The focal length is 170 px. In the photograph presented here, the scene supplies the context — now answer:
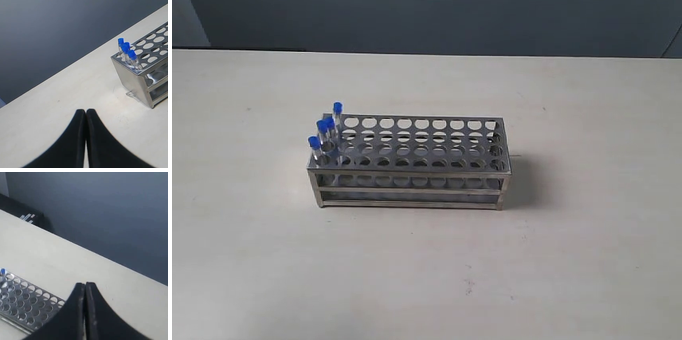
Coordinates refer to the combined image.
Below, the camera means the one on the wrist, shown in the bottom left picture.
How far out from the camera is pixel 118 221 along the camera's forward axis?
96.3 centimetres

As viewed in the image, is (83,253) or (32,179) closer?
(83,253)

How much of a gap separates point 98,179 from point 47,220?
1.674 ft

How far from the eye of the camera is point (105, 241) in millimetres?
1102

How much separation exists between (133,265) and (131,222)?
33.8cm

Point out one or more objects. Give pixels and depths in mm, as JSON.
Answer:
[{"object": "rack", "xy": [31, 302], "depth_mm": 512}]

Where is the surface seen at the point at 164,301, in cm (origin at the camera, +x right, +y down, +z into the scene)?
(32.0, 18.1, 70.0)

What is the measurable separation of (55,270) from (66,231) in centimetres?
55.4

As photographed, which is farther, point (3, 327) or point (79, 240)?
point (79, 240)

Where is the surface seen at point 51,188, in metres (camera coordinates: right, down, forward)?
(-0.193, -0.398, 1.011)

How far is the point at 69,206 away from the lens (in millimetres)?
1038

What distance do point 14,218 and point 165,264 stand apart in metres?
0.88

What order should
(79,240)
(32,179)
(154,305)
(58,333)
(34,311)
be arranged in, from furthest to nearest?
(79,240) > (32,179) > (154,305) > (34,311) > (58,333)

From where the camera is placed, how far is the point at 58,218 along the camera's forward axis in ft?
3.78

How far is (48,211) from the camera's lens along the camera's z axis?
3.767 ft

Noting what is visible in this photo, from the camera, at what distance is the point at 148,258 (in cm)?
104.9

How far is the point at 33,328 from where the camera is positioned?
466mm

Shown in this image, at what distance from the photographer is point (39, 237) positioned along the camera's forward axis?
0.79m
